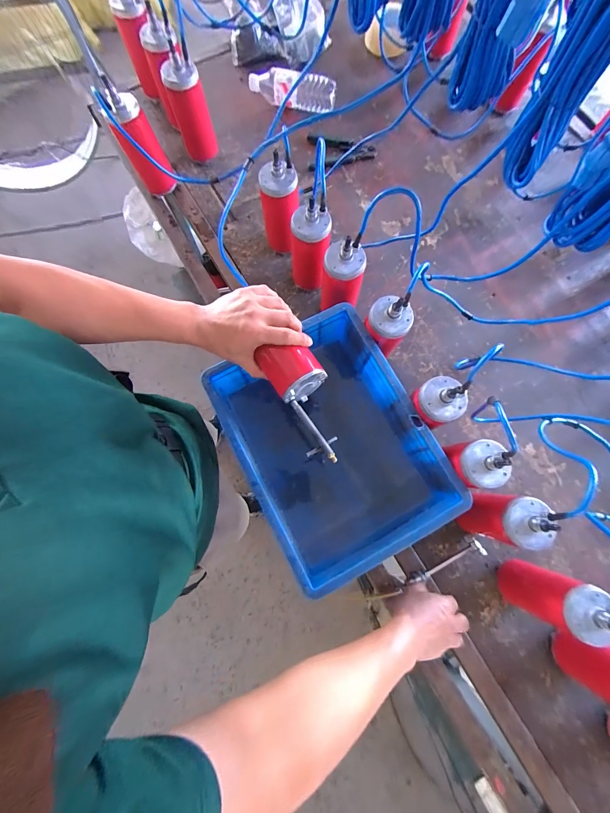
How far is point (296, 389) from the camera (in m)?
0.441
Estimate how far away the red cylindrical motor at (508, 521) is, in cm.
51.2
